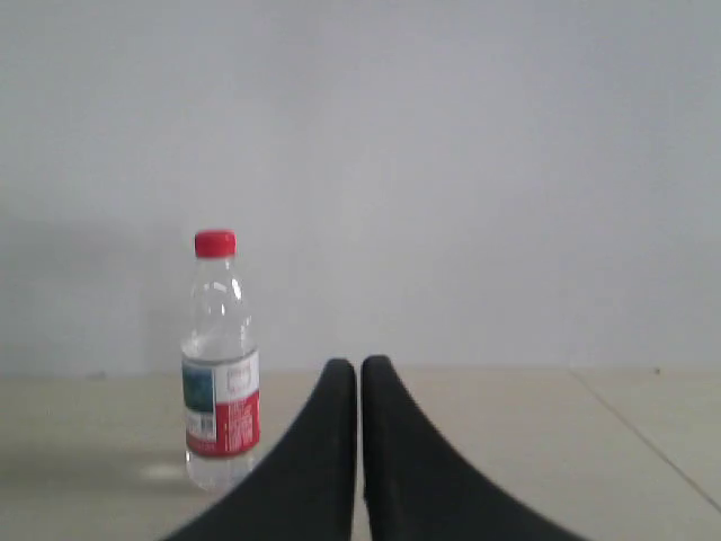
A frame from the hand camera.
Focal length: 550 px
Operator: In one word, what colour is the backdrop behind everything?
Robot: Grey
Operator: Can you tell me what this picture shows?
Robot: A clear plastic bottle with a red cap stands on a pale surface in front of a plain light wall, with the dark tips of a gripper in the foreground.
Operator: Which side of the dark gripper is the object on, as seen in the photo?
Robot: The bottle is to the left of the gripper.
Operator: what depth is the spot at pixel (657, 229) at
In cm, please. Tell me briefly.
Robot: 68.7 centimetres, roughly.
